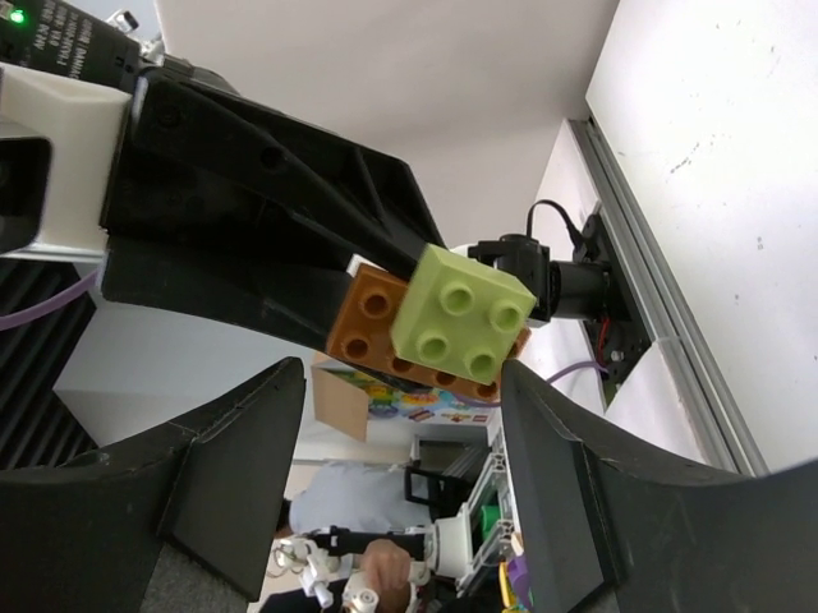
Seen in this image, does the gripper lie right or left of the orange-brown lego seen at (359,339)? right
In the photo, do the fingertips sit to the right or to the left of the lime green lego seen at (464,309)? left
